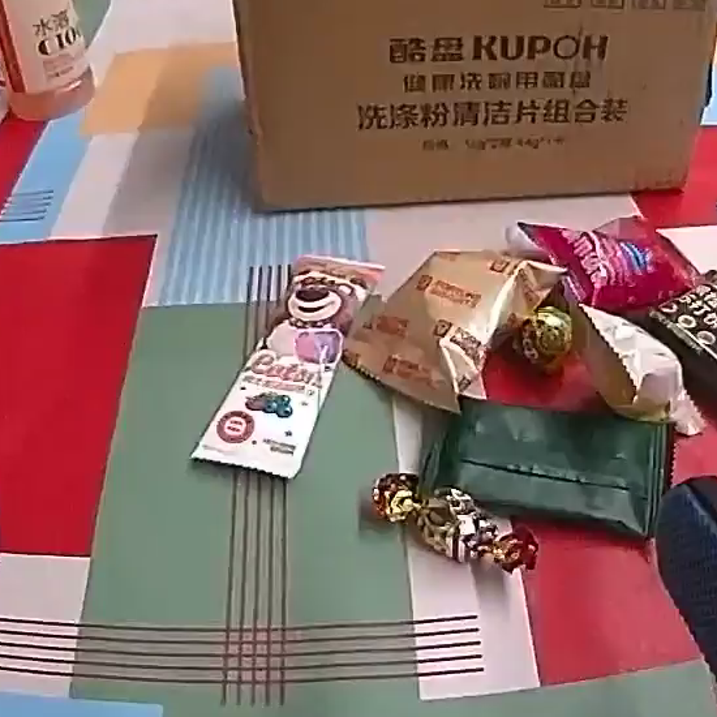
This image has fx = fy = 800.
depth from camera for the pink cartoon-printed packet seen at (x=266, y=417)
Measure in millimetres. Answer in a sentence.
Along the camera's viewing axis, the pink cartoon-printed packet seen at (x=266, y=417) is 298 millimetres out.
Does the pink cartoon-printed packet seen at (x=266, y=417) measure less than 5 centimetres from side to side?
Yes.
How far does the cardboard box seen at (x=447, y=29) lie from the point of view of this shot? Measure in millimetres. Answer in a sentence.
The cardboard box seen at (x=447, y=29) appears at a camera distance of 346 millimetres.
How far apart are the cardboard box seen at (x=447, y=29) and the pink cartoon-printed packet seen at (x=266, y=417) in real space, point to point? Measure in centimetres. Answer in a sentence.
The real-world distance between the cardboard box seen at (x=447, y=29) and the pink cartoon-printed packet seen at (x=266, y=417) is approximately 18.6 centimetres.
